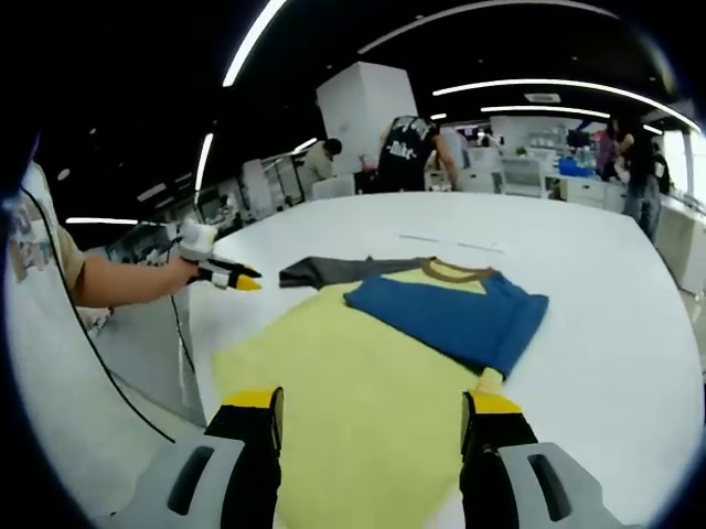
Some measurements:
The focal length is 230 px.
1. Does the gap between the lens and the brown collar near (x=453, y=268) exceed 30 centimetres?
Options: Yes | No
Yes
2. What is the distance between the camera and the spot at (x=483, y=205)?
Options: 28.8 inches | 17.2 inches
28.8 inches
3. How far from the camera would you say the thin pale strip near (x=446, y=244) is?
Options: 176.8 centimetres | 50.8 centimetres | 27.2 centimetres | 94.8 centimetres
50.8 centimetres
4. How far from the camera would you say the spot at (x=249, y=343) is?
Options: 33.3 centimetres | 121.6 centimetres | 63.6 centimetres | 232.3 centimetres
33.3 centimetres
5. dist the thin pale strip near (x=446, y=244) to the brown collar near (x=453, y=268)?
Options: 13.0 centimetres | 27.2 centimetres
13.0 centimetres
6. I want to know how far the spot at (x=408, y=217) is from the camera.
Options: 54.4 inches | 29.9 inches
29.9 inches
